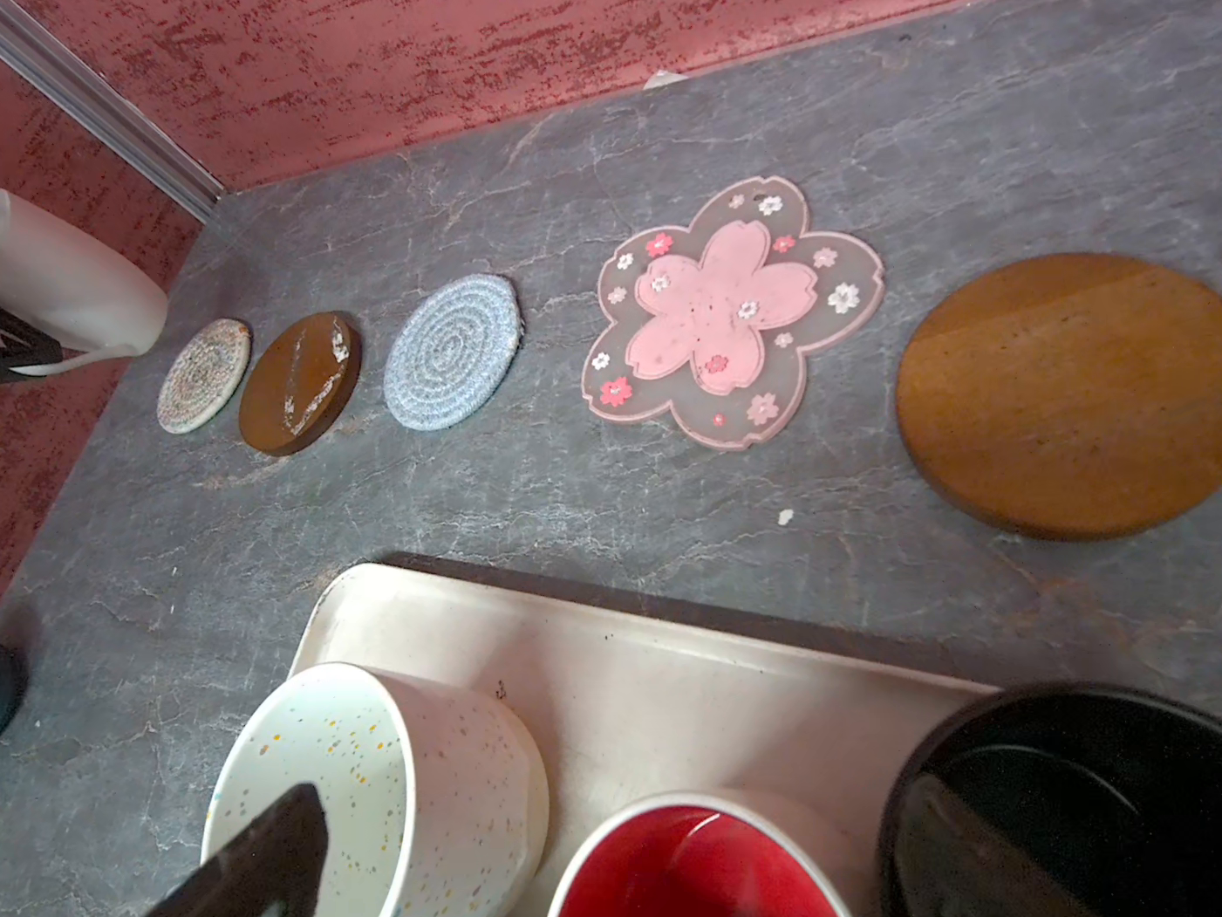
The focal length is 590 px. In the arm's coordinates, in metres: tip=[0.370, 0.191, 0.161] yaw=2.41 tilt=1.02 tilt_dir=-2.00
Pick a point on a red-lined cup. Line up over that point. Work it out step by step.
Red-lined cup: at (702, 912)
Where the gripper would land: (714, 825)
Error right in the image ≈ -0.028 m
Error up in the image ≈ -0.025 m
Image right, in the arm's axes = (cos(yaw), sin(yaw)) = (cos(2.41), sin(2.41)) = (-0.744, 0.668)
Image up, in the arm's axes = (-sin(yaw), cos(yaw)) = (-0.668, -0.744)
Move = error right * image right + error up * image up = -0.028 * (-0.744, 0.668) + (-0.025) * (-0.668, -0.744) = (0.038, 0.000) m
Goal = tip + move = (0.370, 0.191) + (0.038, 0.000) = (0.408, 0.191) m
Distance to move = sqrt(0.038^2 + 0.000^2) = 0.038 m
Lined up before moving (within 0.02 m)? 0.038 >= 0.02, so no
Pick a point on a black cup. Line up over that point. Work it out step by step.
Black cup: at (1182, 839)
Where the gripper would land: (714, 825)
Error right in the image ≈ 0.107 m
Error up in the image ≈ -0.002 m
Image right, in the arm's axes = (cos(yaw), sin(yaw)) = (cos(2.41), sin(2.41)) = (-0.744, 0.668)
Image up, in the arm's axes = (-sin(yaw), cos(yaw)) = (-0.668, -0.744)
Move = error right * image right + error up * image up = 0.107 * (-0.744, 0.668) + (-0.002) * (-0.668, -0.744) = (-0.078, 0.073) m
Goal = tip + move = (0.370, 0.191) + (-0.078, 0.073) = (0.292, 0.264) m
Distance to move = sqrt((-0.078)^2 + 0.073^2) = 0.107 m
Lined up before moving (within 0.02 m)? 0.107 >= 0.02, so no
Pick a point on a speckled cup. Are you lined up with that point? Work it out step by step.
Speckled cup: at (375, 794)
Where the gripper would land: (714, 825)
Error right in the image ≈ -0.169 m
Error up in the image ≈ 0.009 m
Image right, in the arm's axes = (cos(yaw), sin(yaw)) = (cos(2.41), sin(2.41)) = (-0.744, 0.668)
Image up, in the arm's axes = (-sin(yaw), cos(yaw)) = (-0.668, -0.744)
Move = error right * image right + error up * image up = -0.169 * (-0.744, 0.668) + 0.009 * (-0.668, -0.744) = (0.120, -0.120) m
Goal = tip + move = (0.370, 0.191) + (0.120, -0.120) = (0.490, 0.071) m
Distance to move = sqrt(0.120^2 + (-0.120)^2) = 0.170 m
Lined up (within 0.02 m)? 0.170 >= 0.02, so no
